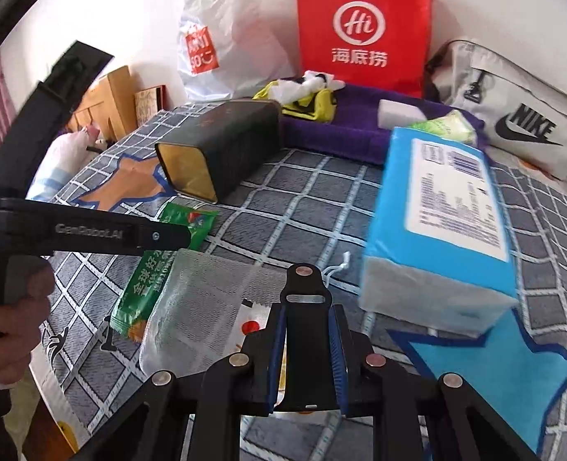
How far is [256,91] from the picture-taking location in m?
0.433

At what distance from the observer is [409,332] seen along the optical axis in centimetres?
13.1

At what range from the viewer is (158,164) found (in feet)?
1.002

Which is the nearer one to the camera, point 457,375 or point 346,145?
point 457,375

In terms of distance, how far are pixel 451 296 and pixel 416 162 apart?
9.7 cm

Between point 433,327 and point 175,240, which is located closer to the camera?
point 433,327

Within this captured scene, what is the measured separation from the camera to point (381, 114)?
303 millimetres

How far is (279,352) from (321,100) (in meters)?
0.311

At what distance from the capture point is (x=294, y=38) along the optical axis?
45.1cm

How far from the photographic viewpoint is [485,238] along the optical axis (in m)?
0.106

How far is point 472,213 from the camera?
118 millimetres

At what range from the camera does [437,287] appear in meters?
0.104

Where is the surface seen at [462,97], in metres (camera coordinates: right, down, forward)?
(0.285, -0.227, 0.298)

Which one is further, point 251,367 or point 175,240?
point 175,240

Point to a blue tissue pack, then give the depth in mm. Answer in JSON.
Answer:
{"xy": [438, 222], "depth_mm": 117}

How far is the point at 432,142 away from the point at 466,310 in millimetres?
139

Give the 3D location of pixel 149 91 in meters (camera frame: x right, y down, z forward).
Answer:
(-0.483, -0.492, 0.712)

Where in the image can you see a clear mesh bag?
(203, 303)

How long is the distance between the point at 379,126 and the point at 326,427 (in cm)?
34.4
